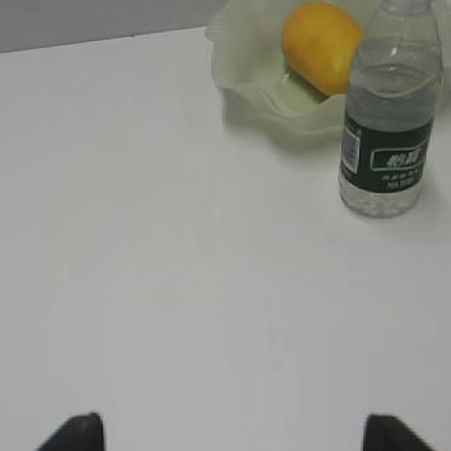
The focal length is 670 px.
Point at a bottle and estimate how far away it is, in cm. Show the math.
Pixel: (394, 91)
Edge pixels: (349, 87), (436, 104)
Size in pixels = √((436 − 349)² + (104 − 87)²) = 89 px
True size ≈ 5.5 cm
Distance = focal length × true size ÷ size in pixels = 670 × 5.5 ÷ 89 = 41.4 cm
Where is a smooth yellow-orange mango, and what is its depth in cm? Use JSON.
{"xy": [320, 36], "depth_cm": 55.9}
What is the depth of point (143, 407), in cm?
40.0
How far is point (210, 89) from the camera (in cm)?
61.1
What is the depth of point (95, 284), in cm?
46.8
